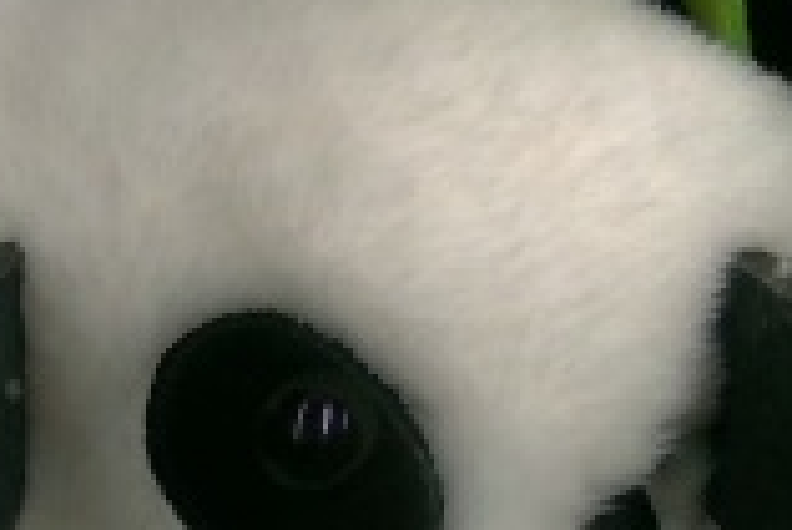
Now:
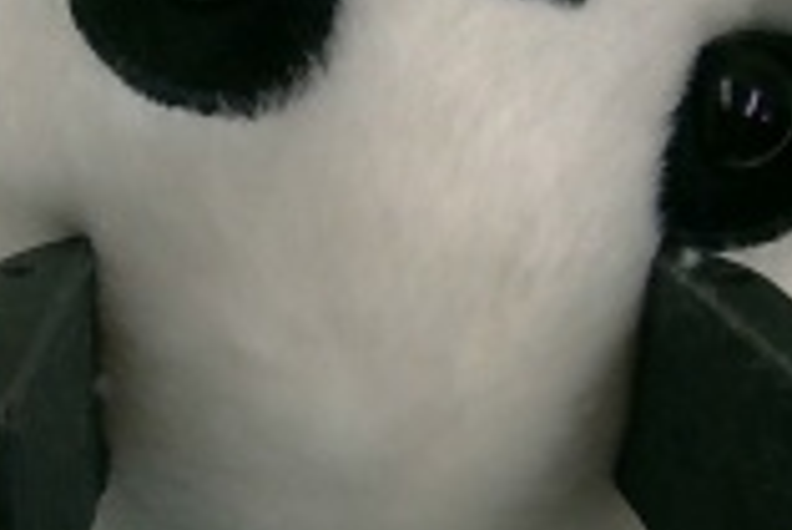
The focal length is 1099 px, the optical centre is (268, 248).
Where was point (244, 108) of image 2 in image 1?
moved
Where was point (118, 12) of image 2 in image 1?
moved
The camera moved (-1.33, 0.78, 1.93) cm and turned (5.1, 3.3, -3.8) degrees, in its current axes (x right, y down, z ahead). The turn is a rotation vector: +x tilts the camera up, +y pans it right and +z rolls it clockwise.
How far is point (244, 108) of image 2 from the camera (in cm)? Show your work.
Match in image 1: it moved, so can't triangulate
Depth ≈ 10.2 cm
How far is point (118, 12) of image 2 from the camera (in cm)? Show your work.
Match in image 1: it moved, so can't triangulate
Depth ≈ 10.5 cm
